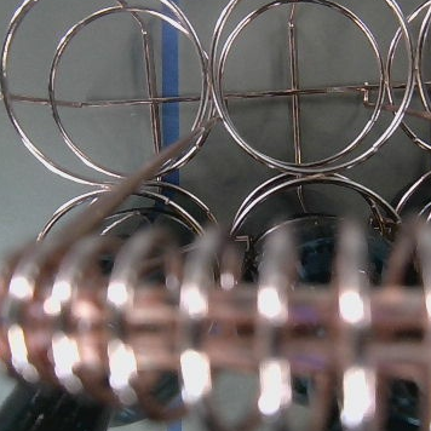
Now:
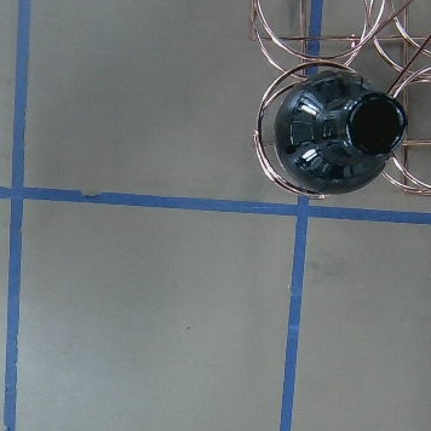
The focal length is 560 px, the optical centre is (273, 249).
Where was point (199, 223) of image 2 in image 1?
hidden
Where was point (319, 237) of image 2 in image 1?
hidden
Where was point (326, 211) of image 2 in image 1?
hidden
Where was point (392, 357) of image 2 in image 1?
out of view
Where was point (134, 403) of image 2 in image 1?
out of view
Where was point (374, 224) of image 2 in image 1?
hidden
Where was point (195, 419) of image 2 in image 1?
out of view
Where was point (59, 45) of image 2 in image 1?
out of view
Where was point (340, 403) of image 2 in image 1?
out of view
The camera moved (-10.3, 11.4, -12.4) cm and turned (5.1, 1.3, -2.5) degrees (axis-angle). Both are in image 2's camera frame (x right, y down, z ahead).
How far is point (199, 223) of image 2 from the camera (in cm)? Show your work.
In image 1: hidden, so can't triangulate
Depth by eye ≈ 48.4 cm
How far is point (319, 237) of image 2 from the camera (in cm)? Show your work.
In image 1: hidden, so can't triangulate
Depth by eye ≈ 48.9 cm
